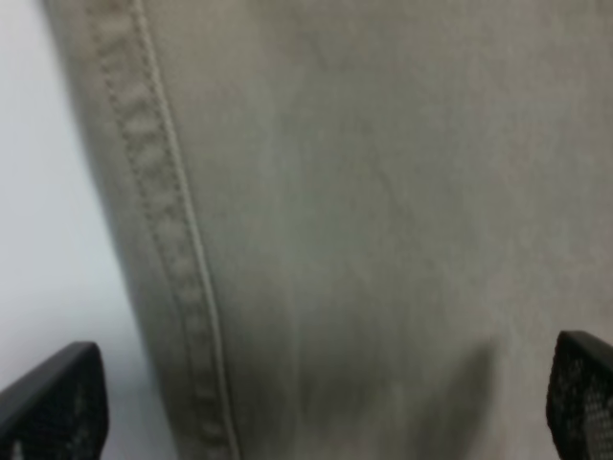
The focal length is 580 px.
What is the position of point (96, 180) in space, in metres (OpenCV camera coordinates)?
(-0.039, -0.010, 0.109)

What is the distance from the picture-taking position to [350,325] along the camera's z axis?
125mm

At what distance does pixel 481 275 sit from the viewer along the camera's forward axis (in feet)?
0.428

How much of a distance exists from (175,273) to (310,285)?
2.8cm

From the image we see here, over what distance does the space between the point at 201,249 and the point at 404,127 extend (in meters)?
0.047

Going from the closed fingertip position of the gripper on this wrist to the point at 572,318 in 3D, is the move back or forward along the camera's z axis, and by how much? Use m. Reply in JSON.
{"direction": "forward", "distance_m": 0.021}

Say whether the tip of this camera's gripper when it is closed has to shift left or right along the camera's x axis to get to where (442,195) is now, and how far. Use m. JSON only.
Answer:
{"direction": "right", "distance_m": 0.024}

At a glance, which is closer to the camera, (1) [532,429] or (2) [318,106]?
(2) [318,106]

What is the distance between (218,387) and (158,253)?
3.0 centimetres

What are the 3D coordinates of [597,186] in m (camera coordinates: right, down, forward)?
(0.065, -0.010, 0.131)

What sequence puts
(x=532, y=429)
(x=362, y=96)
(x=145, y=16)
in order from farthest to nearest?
(x=532, y=429) → (x=362, y=96) → (x=145, y=16)

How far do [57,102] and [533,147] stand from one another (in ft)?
0.311

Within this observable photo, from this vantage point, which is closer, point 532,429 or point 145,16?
point 145,16

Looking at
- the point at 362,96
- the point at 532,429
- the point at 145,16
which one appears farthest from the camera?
the point at 532,429

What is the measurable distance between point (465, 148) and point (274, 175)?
4.1 centimetres

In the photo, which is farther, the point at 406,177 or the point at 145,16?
the point at 406,177

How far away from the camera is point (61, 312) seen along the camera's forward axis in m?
0.115

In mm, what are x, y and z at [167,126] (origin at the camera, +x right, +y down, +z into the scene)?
(-23, -18, 97)

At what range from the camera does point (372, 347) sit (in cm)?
12.8

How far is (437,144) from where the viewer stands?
119 mm

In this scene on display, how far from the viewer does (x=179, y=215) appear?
0.334 ft

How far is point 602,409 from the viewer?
0.332ft

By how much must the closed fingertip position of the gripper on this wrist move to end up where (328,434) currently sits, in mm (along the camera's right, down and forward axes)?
(1, 14, 10)

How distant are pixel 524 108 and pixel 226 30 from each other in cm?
6.3

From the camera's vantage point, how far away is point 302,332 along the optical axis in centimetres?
12.0

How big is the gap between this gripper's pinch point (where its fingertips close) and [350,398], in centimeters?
1.4

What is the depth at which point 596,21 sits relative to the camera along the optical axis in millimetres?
117
